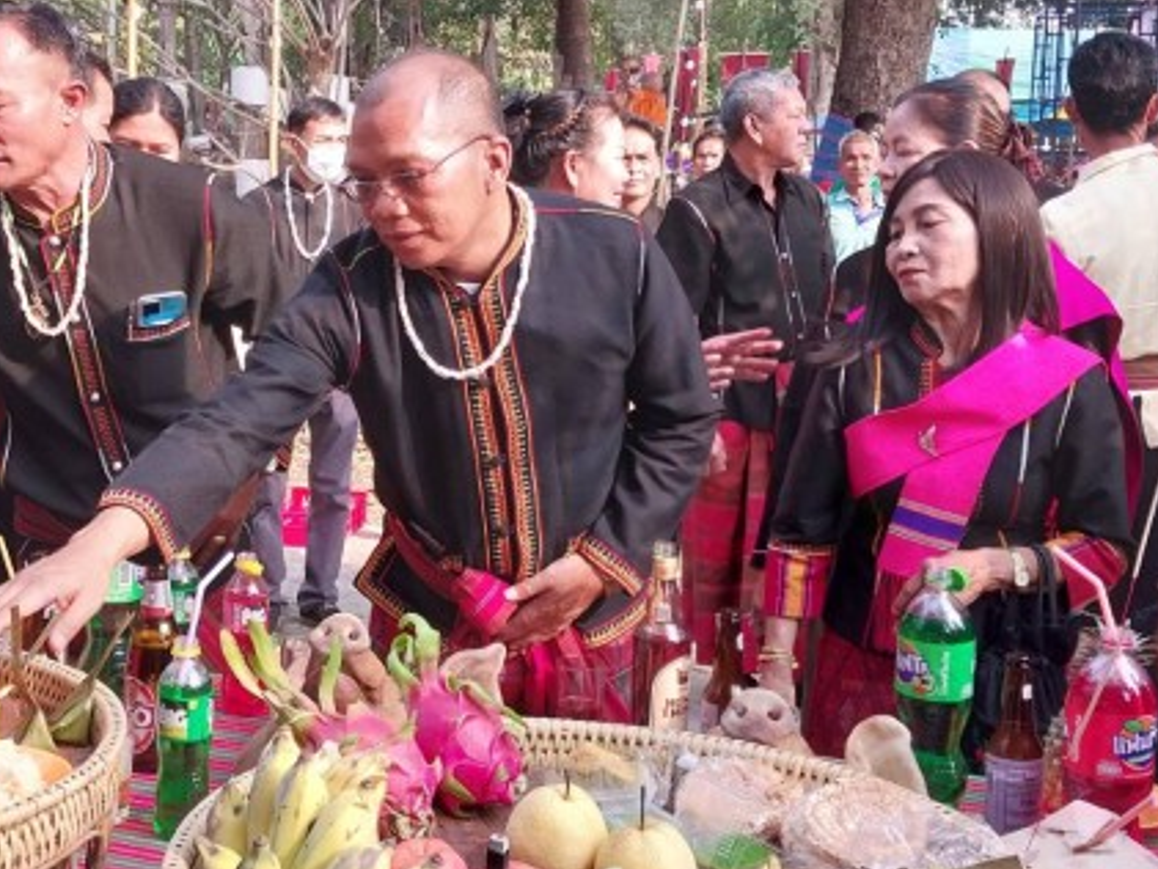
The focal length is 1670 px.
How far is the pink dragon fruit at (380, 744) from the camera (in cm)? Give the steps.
Opposite edges: (322, 714), (428, 833)
Real span ≈ 17.7 cm
Span in pixels = √((428 − 322)² + (833 − 714)²) = 159 px
Distance = focal length × real span / span in pixels = 1670 × 17.7 / 159 = 185.9 cm
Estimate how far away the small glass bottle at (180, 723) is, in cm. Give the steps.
Opposite edges: (175, 638), (173, 836)
Real span ≈ 25.7 cm
Span in pixels = √((175 − 173)² + (836 − 638)²) = 198 px
Distance = focal length × real span / span in pixels = 1670 × 25.7 / 198 = 216.8 cm
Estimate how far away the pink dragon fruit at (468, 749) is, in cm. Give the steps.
Opposite edges: (440, 672), (496, 808)
Real span ≈ 17.6 cm
Span in pixels = √((496 − 440)² + (808 − 672)²) = 147 px
Distance = focal length × real span / span in pixels = 1670 × 17.6 / 147 = 199.9 cm
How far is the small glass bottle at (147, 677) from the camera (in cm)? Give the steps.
Opposite edges: (161, 568), (135, 769)
Real span ≈ 30.5 cm
Span in pixels = √((161 − 135)² + (769 − 568)²) = 203 px
Distance = focal length × real span / span in pixels = 1670 × 30.5 / 203 = 250.9 cm
